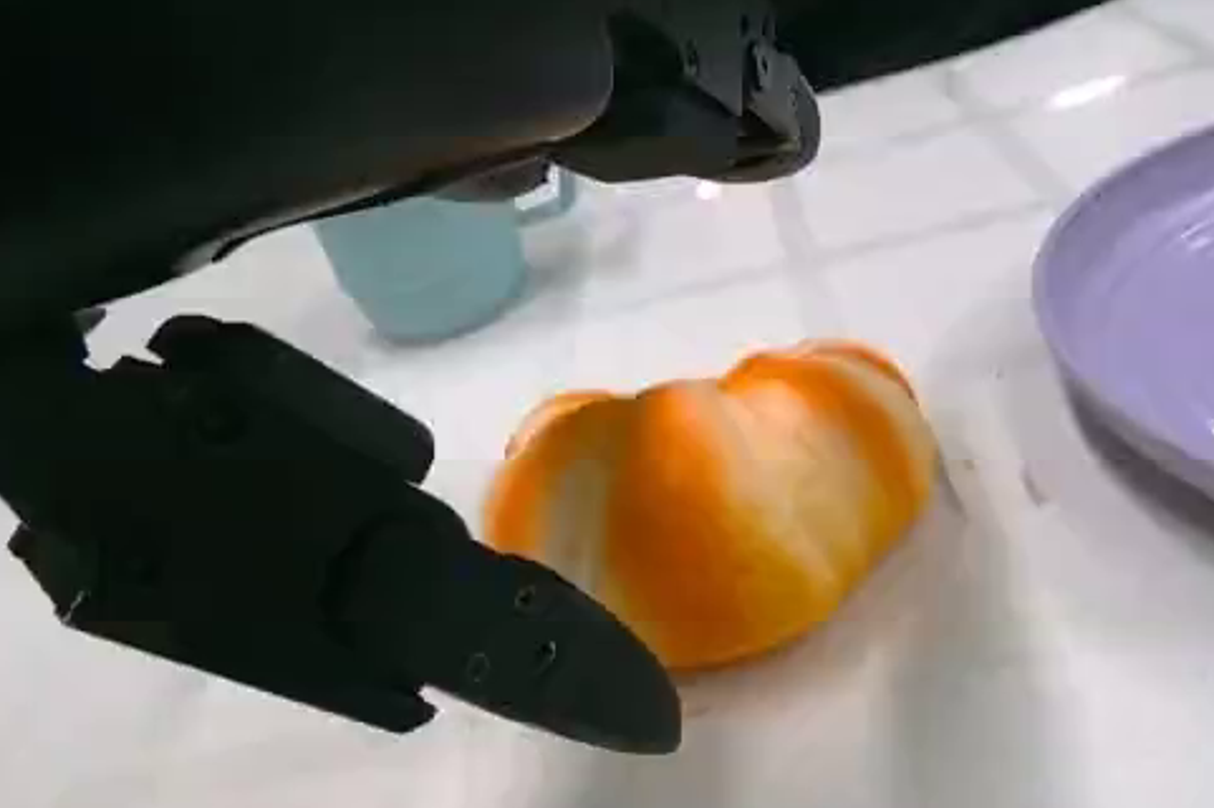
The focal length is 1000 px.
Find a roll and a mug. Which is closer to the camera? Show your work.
Roll: pixel (718, 501), depth ≈ 18.8 cm
Mug: pixel (427, 266), depth ≈ 36.8 cm
Comparison: 18.8 < 36.8
Answer: roll
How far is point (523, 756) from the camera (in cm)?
20.5
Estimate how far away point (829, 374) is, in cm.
20.9
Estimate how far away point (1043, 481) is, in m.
0.228
